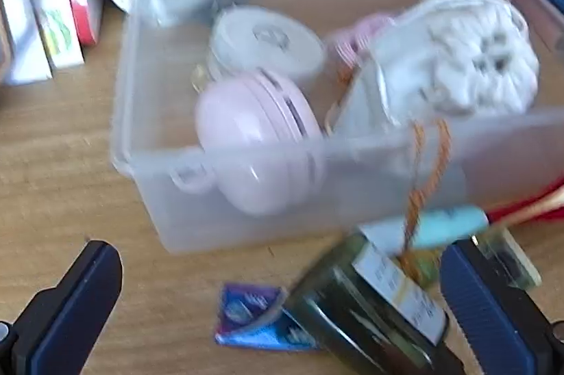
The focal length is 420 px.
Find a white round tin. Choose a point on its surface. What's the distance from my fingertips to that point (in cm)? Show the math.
Where the fingertips would meet: at (280, 239), depth ~ 13.1 cm
White round tin: at (264, 40), depth ~ 22.5 cm
Ahead = object depth - fingertip depth = 22.5 - 13.1 = 9.4 cm
Right of the fingertips ~ -0.9 cm
Down from the fingertips ~ -8.4 cm
Straight-line distance = sqrt(ahead**2 + right**2 + down**2) = sqrt(9.4**2 + (-0.9)**2 + (-8.4)**2) = 12.6 cm
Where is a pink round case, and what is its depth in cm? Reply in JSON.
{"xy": [260, 124], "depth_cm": 15.6}
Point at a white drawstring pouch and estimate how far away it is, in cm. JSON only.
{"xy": [454, 64], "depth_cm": 14.7}
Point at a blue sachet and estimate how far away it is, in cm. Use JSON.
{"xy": [248, 313], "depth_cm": 15.9}
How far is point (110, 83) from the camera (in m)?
0.25
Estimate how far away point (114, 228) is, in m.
0.19
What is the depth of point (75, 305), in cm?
7.7
